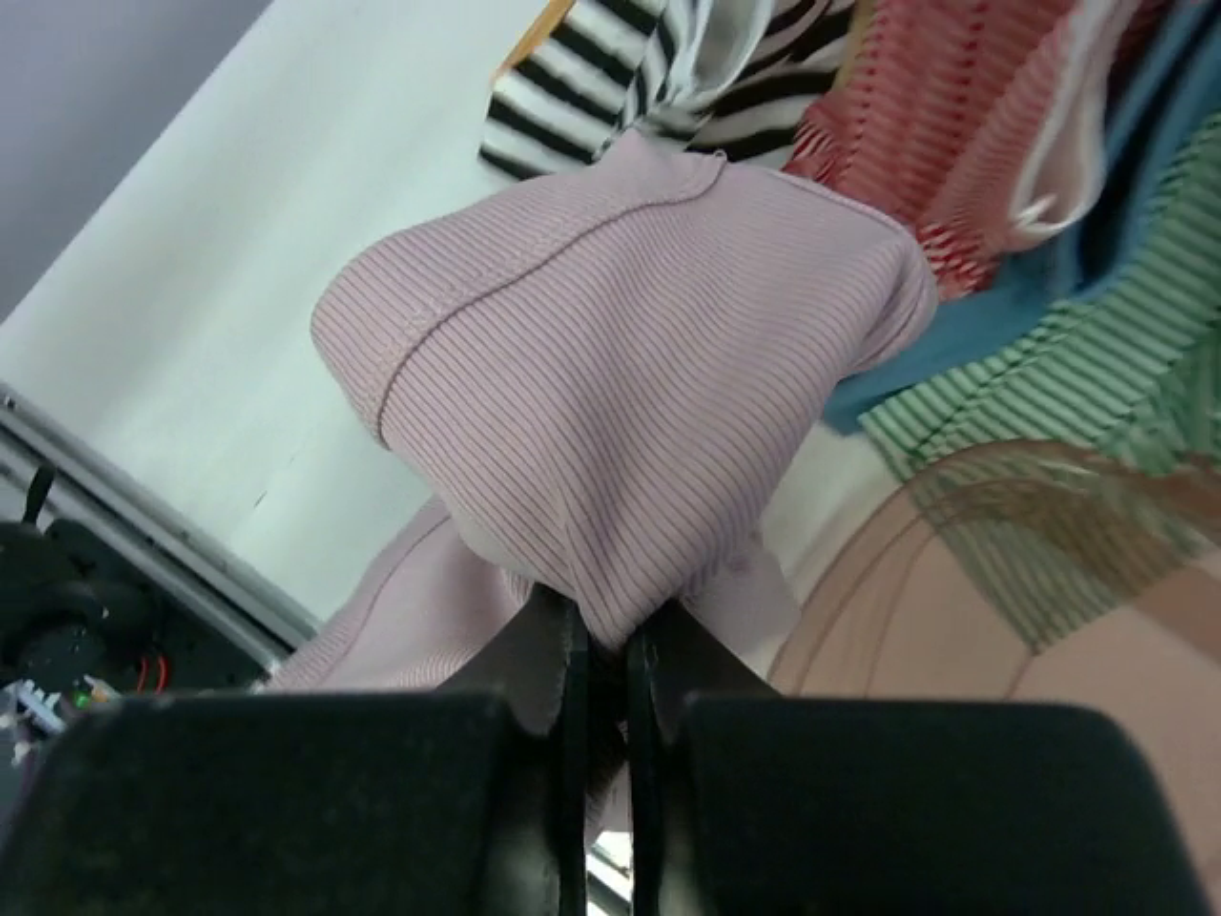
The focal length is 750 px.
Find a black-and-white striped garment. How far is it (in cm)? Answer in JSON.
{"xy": [710, 75], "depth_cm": 28.9}
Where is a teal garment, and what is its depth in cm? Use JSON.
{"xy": [1155, 115], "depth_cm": 24.8}
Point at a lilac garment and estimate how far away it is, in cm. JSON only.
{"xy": [603, 352], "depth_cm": 11.4}
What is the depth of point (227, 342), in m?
0.578
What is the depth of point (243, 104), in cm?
63.1
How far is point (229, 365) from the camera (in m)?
0.573
